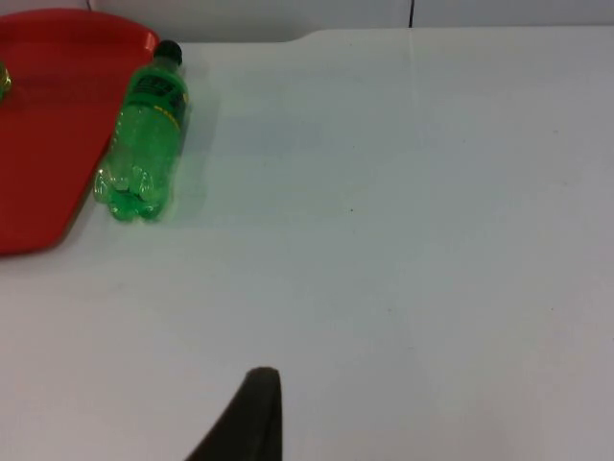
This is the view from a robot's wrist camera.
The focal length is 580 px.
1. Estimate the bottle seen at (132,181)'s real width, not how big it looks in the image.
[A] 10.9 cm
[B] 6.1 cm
[B] 6.1 cm
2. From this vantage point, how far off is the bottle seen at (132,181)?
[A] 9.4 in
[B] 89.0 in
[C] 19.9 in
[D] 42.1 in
[C] 19.9 in
